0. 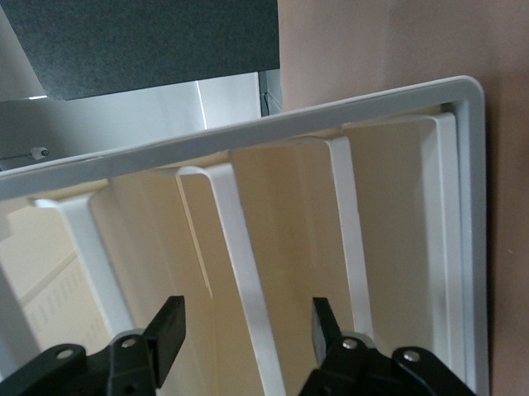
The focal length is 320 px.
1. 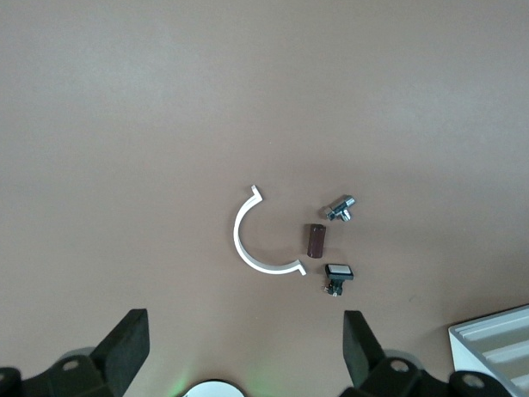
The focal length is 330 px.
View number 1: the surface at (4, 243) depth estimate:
632 millimetres
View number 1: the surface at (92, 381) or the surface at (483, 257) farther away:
the surface at (483, 257)
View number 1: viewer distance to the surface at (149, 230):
637 millimetres
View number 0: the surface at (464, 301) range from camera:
213 millimetres
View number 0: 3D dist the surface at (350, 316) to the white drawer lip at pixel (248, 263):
87 millimetres
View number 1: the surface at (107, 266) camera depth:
651 millimetres
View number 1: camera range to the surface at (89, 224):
630 millimetres
